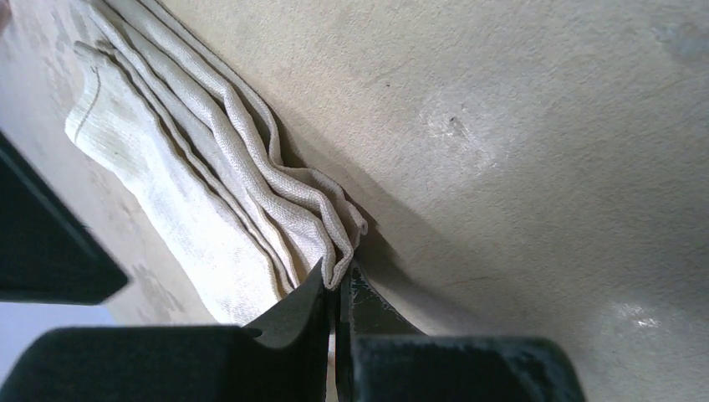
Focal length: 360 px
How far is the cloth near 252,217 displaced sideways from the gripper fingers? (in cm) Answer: left 4.5
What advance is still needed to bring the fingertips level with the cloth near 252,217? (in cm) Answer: 3.1
